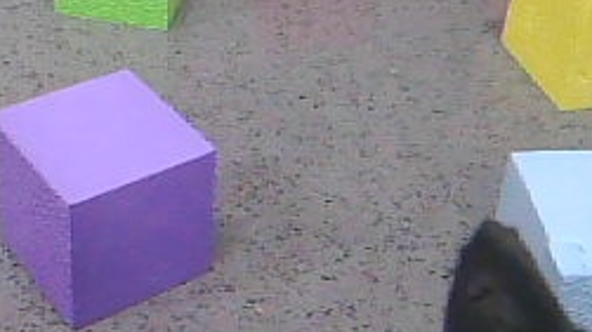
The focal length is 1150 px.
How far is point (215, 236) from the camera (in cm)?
45.2
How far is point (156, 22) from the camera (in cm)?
57.4
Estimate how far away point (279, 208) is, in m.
0.465
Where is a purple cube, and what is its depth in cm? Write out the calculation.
Position in the image: (107, 177)
Endpoints: (73, 85), (144, 297)
Span in pixels = √((144 - 73)² + (297 - 85)²) = 224 px
Physical span ≈ 8.2 cm
Distance from the camera = focal length × physical span / span in pixels = 1150 × 8.2 / 224 = 42.1 cm
